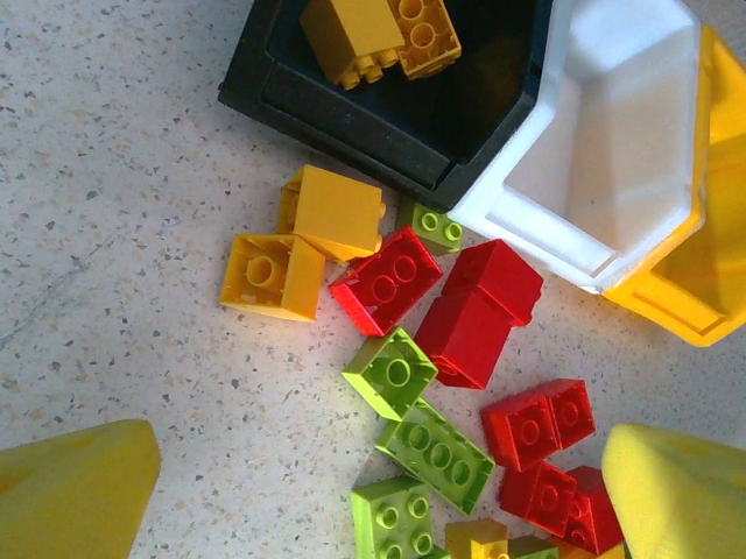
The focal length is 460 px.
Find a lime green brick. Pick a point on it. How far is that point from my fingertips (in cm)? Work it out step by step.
Where the fingertips would meet: pixel (379, 445), depth ≈ 9.3 cm
Lime green brick: pixel (389, 372), depth ≈ 21.9 cm
Ahead = object depth − fingertip depth = 21.9 − 9.3 = 12.6 cm
Right of the fingertips ≈ 0.7 cm
Down from the fingertips ≈ 1.1 cm
Straight-line distance = √(ahead² + right² + down²) = √(12.6² + 0.7² + 1.1²) = 12.7 cm
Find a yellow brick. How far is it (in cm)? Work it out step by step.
Pixel: (335, 210)
Opposite edges: (320, 250), (345, 177)
Apparent size = √((345 − 320)² + (250 − 177)²) = 77 px
Physical size ≈ 3.4 cm
Distance from the camera = focal length × physical size / apparent size = 460 × 3.4 / 77 = 20.3 cm
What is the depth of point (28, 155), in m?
0.173
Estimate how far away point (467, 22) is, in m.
0.270
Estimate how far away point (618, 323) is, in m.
0.329
